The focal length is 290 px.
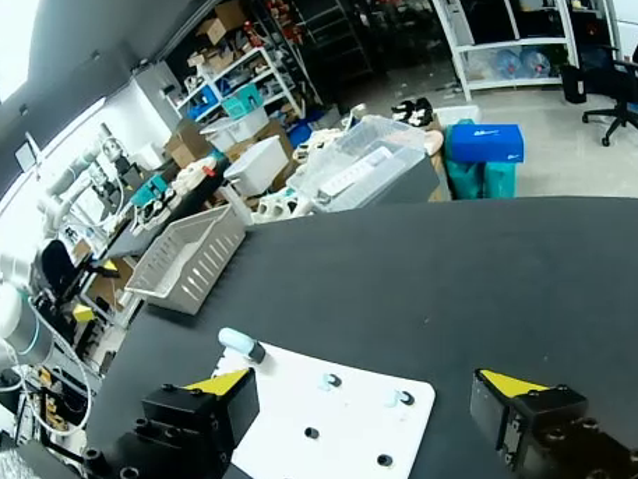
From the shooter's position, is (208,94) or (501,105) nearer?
(501,105)

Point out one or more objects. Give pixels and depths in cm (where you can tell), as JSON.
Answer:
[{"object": "board", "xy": [334, 451], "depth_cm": 22.0}, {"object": "case", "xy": [242, 344], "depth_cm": 33.2}, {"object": "earbuds", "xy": [401, 398], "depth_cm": 22.5}, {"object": "box", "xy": [186, 257]}]

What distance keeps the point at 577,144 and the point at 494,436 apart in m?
2.187

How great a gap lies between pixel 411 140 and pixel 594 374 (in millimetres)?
734

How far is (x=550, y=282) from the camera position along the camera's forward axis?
0.231 m

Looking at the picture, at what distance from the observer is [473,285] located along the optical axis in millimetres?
283

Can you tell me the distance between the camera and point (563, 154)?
4.392 feet

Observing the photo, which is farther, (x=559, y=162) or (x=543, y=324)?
(x=559, y=162)

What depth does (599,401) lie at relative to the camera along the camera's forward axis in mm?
127

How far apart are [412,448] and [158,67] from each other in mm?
6095

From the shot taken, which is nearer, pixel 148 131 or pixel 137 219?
pixel 137 219

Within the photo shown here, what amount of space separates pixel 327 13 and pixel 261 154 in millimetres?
3070

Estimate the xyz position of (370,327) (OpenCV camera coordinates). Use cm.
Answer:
(5.7, 9.8, 31.5)

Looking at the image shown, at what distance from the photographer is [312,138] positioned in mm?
1484

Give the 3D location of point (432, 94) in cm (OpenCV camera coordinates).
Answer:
(124.7, -174.3, 297.3)

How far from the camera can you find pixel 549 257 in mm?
250

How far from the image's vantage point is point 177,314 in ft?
1.878

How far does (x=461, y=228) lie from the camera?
0.351 meters
